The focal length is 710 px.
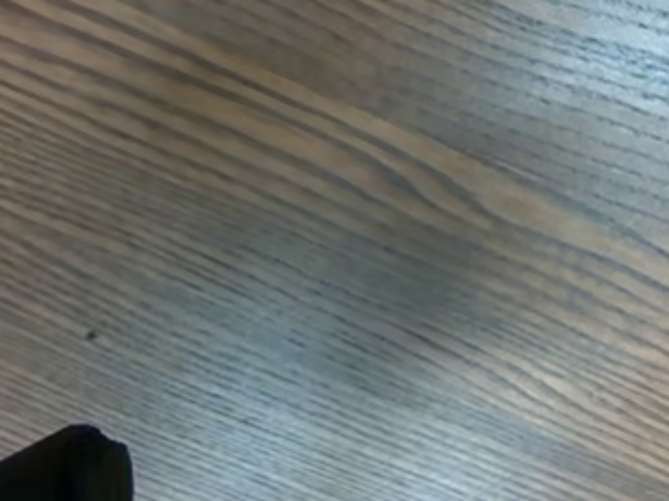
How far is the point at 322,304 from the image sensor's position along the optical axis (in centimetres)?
21.4

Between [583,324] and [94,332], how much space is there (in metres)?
0.147

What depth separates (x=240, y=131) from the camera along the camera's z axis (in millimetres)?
202

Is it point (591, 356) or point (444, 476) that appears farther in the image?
point (444, 476)

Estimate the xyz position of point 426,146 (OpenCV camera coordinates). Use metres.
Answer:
(0.026, -0.029, 0.194)

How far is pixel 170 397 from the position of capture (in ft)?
0.762

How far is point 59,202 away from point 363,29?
0.101m

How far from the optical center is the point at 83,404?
238 millimetres

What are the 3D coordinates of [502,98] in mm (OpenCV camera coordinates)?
(46, -41, 186)

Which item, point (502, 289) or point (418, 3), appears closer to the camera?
point (418, 3)

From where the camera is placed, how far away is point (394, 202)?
0.200m

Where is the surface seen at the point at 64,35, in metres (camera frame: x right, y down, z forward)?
(-0.072, -0.058, 0.202)

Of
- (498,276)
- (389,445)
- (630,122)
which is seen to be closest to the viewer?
(630,122)

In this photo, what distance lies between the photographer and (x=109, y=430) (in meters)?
0.240

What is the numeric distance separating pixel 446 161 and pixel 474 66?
0.027 metres

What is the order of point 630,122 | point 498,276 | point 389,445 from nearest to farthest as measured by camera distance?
1. point 630,122
2. point 498,276
3. point 389,445

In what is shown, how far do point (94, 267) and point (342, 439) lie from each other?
3.56 inches

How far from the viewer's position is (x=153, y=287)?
0.221 metres

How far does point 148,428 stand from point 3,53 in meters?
0.118

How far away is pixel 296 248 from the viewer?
0.688 feet

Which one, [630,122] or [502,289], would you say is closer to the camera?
[630,122]

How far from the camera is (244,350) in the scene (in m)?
0.223

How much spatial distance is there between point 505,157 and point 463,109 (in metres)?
0.018
